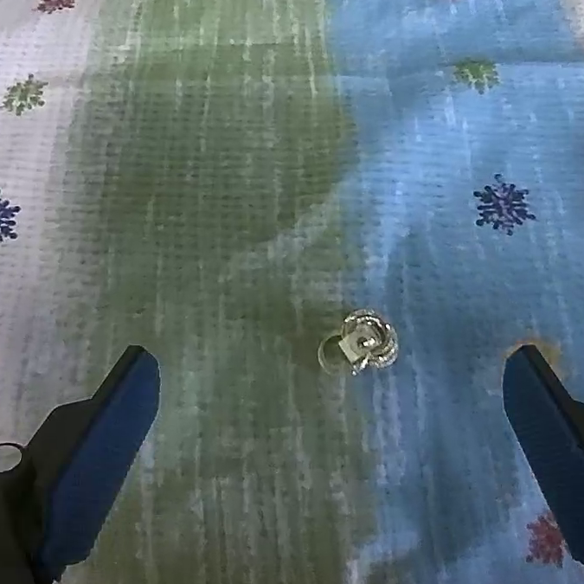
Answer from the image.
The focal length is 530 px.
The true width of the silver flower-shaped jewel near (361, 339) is 2.5 cm.
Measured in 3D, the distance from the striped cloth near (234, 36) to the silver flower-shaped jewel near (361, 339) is 13.3 cm.
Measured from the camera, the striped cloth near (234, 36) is 21.1 cm away.
